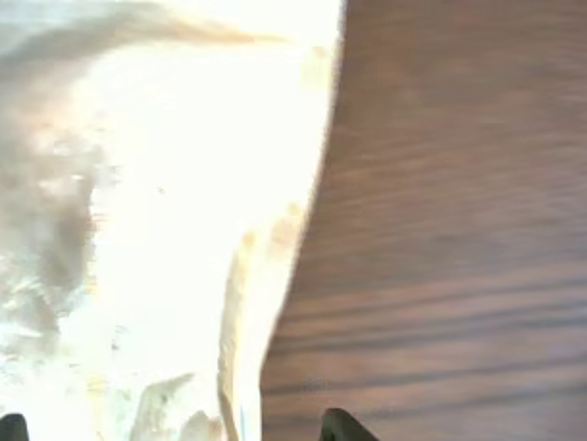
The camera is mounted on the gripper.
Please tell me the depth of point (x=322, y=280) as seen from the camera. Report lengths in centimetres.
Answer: Around 18.1 cm
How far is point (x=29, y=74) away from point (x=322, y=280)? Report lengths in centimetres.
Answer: Around 10.0 cm
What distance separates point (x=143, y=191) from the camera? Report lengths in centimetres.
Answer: Around 16.5 cm
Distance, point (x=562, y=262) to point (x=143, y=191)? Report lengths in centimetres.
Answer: Around 11.6 cm
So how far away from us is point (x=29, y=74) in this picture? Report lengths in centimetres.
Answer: Around 16.2 cm
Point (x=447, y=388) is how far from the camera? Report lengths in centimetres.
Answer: Around 18.6 cm
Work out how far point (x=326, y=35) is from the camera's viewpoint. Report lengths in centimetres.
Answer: Around 17.6 cm
